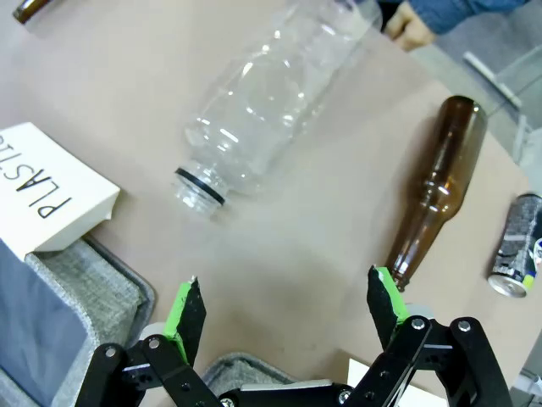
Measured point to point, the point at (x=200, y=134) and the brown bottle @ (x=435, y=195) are 8 in apart.
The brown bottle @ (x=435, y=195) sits 8 in from the camera.
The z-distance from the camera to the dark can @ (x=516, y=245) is 8 in.
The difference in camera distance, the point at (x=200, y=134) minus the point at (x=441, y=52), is -37 in.
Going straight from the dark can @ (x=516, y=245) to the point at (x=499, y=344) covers 4 in.
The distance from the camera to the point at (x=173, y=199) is 10 in.
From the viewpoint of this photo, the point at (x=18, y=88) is 11 in away.
